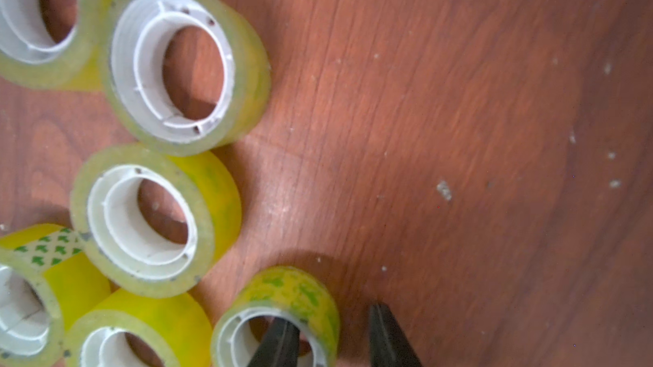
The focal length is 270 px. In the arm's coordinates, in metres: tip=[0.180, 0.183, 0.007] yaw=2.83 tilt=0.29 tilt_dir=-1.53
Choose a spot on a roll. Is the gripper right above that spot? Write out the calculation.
Roll: at (41, 278)
Going straight down, the gripper lands at: (340, 324)
Offset right in the image ≈ -0.099 m
Offset up in the image ≈ 0.016 m
Image right, in the arm's axes = (cos(yaw), sin(yaw)) = (cos(2.83), sin(2.83)) = (-0.952, 0.307)
Image up, in the arm's axes = (-sin(yaw), cos(yaw)) = (-0.307, -0.952)
Move = offset right × image right + offset up × image up = -0.099 × (-0.952, 0.307) + 0.016 × (-0.307, -0.952) = (0.089, -0.046) m
New position = tip + move = (0.180, 0.183) + (0.089, -0.046) = (0.269, 0.137) m
Length of the move = √(0.089² + (-0.046)²) = 0.100 m
Lined up (within 0.02 m)? 0.100 ≥ 0.02, so no
